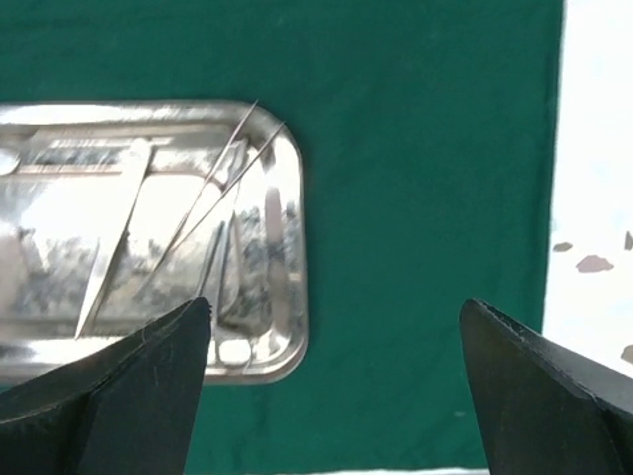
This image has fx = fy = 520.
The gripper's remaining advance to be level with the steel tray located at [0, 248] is 0.104 m.
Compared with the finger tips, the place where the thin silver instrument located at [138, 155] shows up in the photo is higher.
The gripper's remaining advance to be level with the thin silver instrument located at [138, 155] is 0.126 m.
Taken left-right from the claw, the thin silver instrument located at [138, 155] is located 0.102 m to the left.
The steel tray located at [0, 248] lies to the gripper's left.
